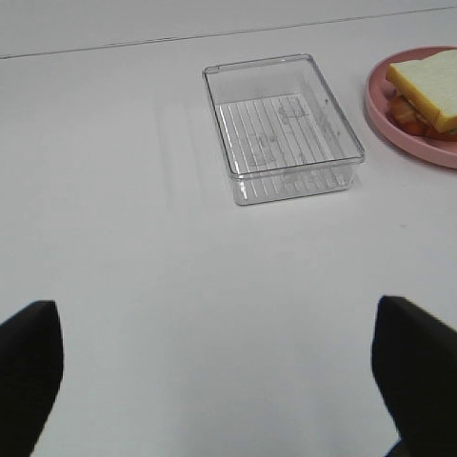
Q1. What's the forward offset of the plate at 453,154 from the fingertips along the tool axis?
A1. Close to 358 mm.

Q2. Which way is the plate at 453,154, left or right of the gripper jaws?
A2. Pretty sure it's right.

